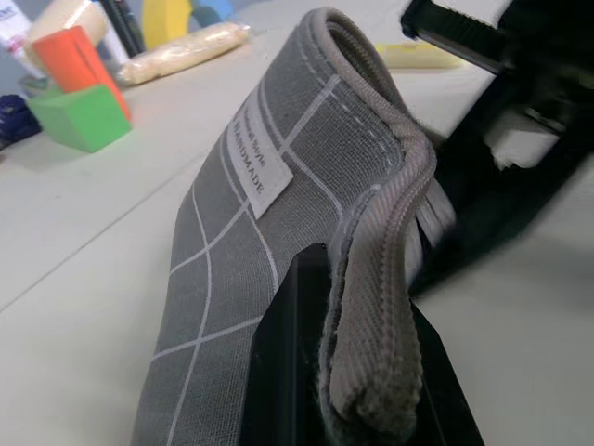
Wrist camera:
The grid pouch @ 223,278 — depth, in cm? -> ~12.9 cm.
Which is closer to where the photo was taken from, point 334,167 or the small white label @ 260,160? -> Point 334,167.
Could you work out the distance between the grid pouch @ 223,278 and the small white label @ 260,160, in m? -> ~0.043 m.
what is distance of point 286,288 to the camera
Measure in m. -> ~0.068 m.
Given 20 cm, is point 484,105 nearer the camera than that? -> Yes.
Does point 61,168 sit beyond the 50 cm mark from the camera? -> No.
